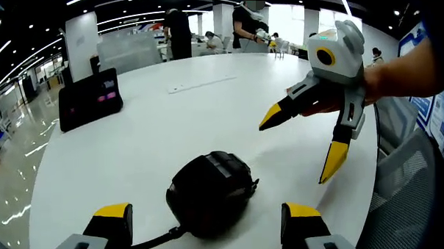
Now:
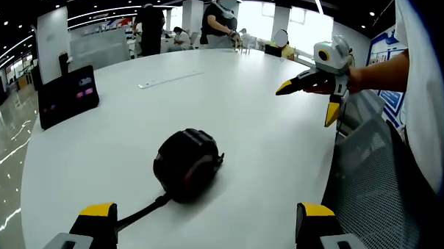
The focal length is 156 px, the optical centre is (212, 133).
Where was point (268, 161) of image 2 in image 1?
[308, 187]
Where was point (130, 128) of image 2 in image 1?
[152, 138]
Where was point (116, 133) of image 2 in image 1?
[136, 143]
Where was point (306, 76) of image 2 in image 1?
moved
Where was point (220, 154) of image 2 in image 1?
[253, 180]
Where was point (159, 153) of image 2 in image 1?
[173, 184]
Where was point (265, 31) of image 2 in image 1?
[296, 35]
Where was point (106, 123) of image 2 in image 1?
[126, 130]
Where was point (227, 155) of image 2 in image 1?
[261, 178]
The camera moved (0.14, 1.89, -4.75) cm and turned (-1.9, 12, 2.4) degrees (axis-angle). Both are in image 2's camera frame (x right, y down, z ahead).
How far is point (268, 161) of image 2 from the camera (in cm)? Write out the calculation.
Match in image 1: (308, 187)
Lens distortion: too large to triangulate
Estimated depth ≈ 27.5 cm
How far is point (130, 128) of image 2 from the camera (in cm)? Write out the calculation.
Match in image 1: (152, 138)
Lens distortion: too large to triangulate
Estimated depth ≈ 32.0 cm
